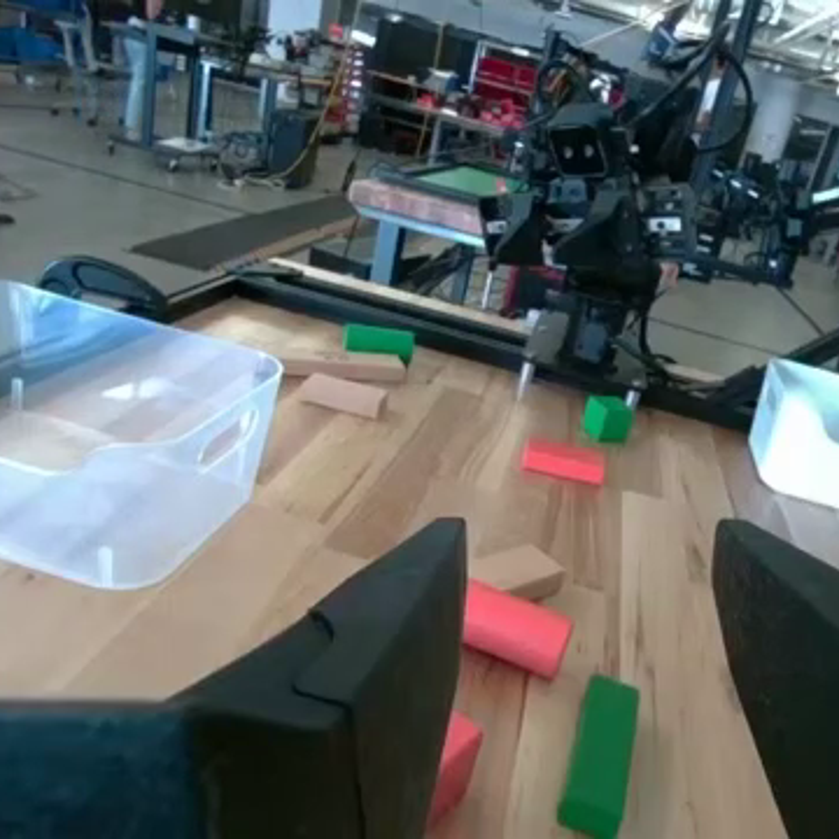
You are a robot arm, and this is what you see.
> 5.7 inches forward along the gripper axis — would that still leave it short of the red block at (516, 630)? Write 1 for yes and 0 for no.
1
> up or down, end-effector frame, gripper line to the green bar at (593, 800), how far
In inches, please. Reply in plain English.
Move 6.8 inches down.
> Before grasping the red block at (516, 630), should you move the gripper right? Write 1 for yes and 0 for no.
0
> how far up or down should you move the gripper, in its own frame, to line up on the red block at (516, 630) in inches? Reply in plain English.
Jog 6.1 inches down.
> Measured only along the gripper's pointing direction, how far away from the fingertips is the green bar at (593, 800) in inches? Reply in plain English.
Approx. 4.8 inches.
